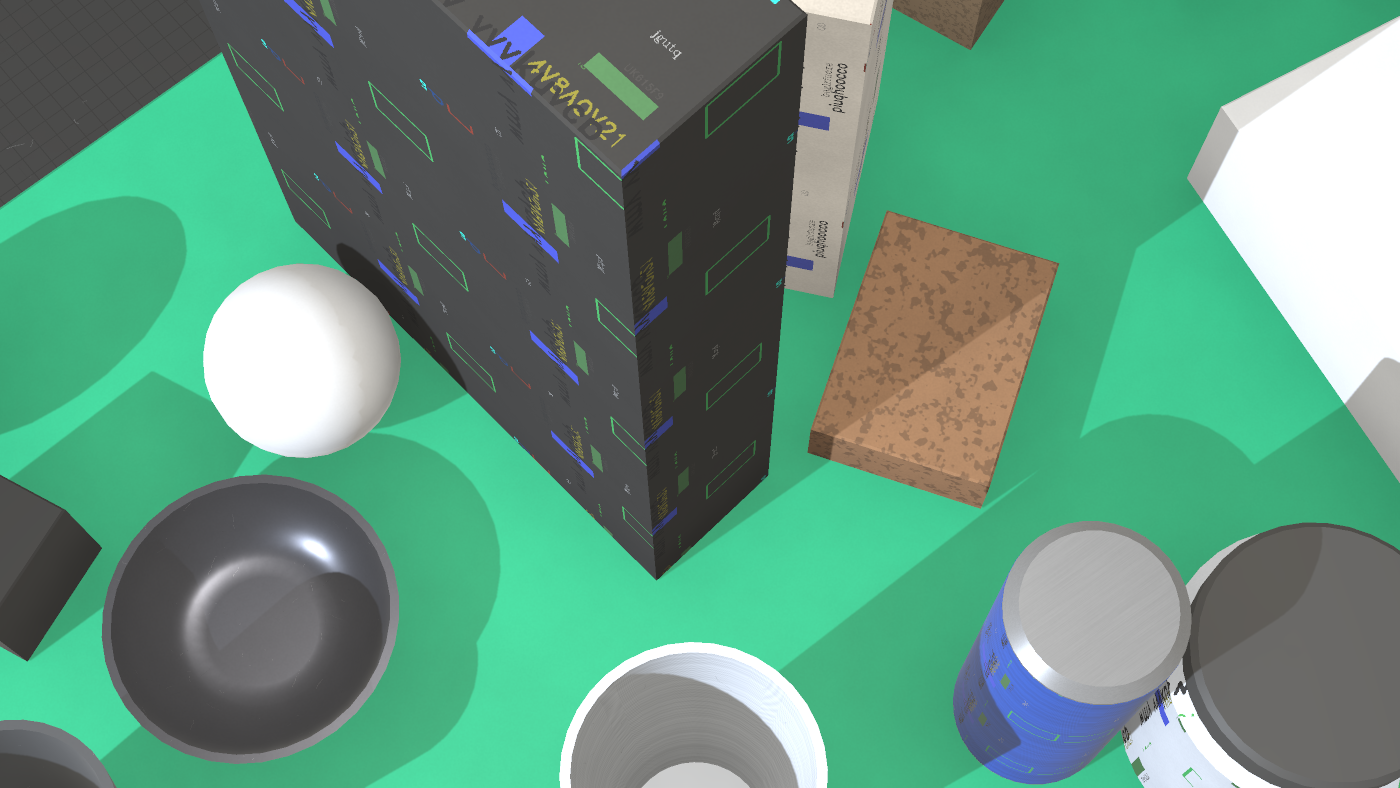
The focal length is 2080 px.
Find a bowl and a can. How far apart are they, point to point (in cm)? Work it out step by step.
Bowl: pixel (250, 619), depth ≈ 71.2 cm
Can: pixel (1070, 650), depth ≈ 57.5 cm
Offset across the image ≈ 25.7 cm
Depth offset = 71.2 - 57.5 = 13.7 cm
Total distance = √(offset across the image² + depth offset²) = √(25.7² + 13.7²) = 29.1 cm
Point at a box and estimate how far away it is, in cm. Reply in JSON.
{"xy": [558, 218], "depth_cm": 48.8}
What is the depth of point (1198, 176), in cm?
76.4
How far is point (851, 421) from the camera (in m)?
0.713
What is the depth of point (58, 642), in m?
0.714
